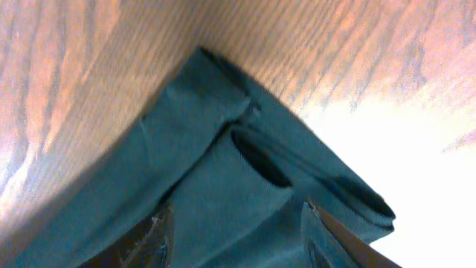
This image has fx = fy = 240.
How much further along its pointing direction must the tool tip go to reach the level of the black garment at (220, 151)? Looks like 74 millimetres.
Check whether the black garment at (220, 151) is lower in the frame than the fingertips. No.
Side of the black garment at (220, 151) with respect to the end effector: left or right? Left, as far as I can tell.
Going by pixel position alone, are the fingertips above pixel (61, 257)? Yes.
